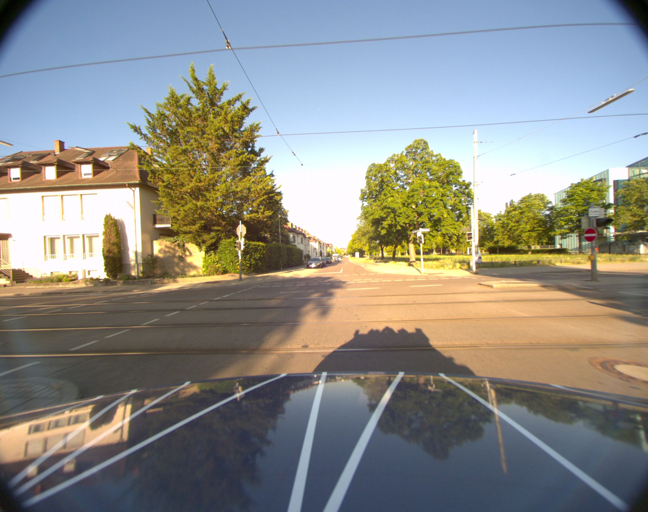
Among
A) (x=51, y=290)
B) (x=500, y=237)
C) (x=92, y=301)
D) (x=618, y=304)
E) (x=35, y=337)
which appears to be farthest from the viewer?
(x=500, y=237)

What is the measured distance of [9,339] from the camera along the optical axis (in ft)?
17.3

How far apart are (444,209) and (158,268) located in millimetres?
23759

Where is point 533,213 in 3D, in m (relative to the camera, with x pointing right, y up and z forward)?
(34.19, 7.33, 37.28)

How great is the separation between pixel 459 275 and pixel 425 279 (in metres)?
3.29

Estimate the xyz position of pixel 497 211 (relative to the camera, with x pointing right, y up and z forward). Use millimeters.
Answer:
(36449, 9923, 48034)

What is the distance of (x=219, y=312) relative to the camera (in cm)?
709

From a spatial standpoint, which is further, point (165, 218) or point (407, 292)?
point (165, 218)

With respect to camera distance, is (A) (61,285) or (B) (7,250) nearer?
(A) (61,285)

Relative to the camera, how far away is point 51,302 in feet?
35.4

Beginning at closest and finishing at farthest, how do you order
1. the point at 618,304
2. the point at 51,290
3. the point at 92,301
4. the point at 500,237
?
the point at 618,304
the point at 92,301
the point at 51,290
the point at 500,237

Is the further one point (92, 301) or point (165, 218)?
point (165, 218)

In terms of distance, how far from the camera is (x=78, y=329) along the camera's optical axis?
19.1ft

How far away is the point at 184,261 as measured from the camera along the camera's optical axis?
18234 mm

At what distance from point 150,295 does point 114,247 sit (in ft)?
27.3

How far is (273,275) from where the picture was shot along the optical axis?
20.3 m

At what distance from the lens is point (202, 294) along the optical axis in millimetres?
10264

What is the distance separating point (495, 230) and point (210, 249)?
163ft

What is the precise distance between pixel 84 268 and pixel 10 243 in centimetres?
642

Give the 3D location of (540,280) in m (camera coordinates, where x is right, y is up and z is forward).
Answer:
(11.08, -1.15, 11.70)

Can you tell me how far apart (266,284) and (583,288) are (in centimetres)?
1562

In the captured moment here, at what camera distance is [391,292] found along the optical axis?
9.74 meters

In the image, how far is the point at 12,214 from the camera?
1791 centimetres
